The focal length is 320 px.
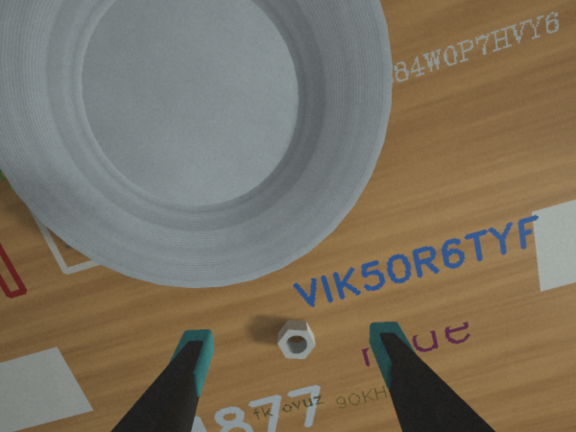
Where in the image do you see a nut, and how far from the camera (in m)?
(300, 347), 0.163 m

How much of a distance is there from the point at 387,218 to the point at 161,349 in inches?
5.17

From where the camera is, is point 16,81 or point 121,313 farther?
point 121,313

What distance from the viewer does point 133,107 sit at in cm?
13.2

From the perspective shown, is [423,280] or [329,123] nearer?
[329,123]

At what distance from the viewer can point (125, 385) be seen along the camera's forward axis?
172 mm

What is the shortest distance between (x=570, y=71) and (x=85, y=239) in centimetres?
21.3

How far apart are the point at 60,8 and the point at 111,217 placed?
0.079 meters

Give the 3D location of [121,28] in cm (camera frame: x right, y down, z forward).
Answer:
(-6.4, -7.2, 12.5)

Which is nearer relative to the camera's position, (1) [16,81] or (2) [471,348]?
(1) [16,81]

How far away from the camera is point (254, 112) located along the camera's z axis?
0.134 meters

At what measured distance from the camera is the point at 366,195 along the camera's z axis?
0.147m

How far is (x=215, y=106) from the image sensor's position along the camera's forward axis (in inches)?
5.22

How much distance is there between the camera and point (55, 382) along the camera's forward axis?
0.562 feet

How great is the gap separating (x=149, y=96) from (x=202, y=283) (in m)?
0.081

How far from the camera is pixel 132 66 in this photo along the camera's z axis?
0.128 meters

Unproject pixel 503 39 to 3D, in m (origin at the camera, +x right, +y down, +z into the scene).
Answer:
(0.087, -0.071, 0.132)

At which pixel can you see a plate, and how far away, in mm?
(185, 119), 134 mm

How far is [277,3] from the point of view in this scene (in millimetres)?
121
